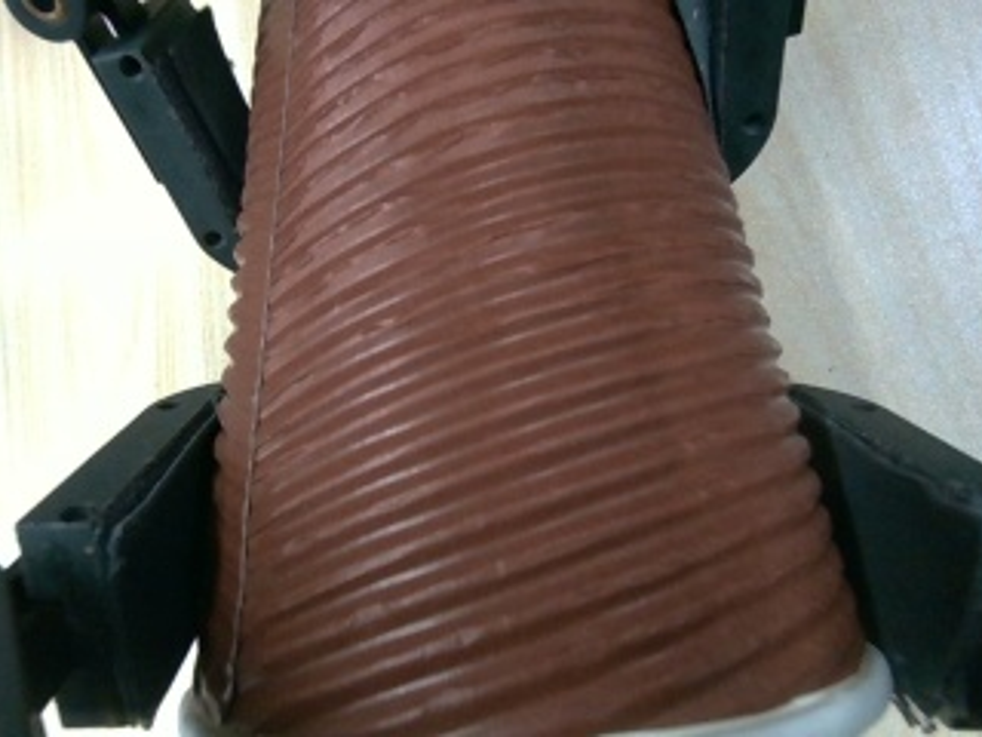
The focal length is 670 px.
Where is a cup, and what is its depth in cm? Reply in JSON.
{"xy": [507, 308], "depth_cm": 6.0}
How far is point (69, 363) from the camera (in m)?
0.22
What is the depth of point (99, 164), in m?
0.23
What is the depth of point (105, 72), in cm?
8.6
